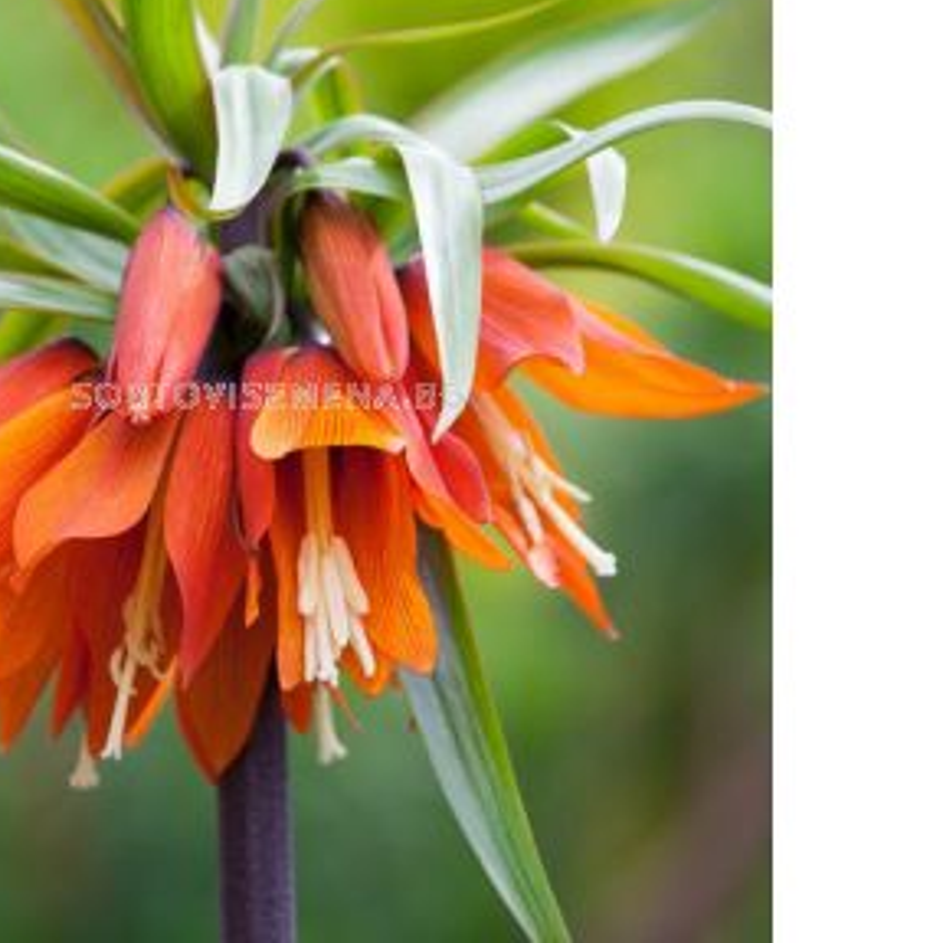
The breadth of the drooping flower bell at <571, 378> is about 46mm.
At its longest, the orange flower at <345, 522> measures roughly 57mm.
From the viewpoint of this photo, the flower cluster is 421mm away.
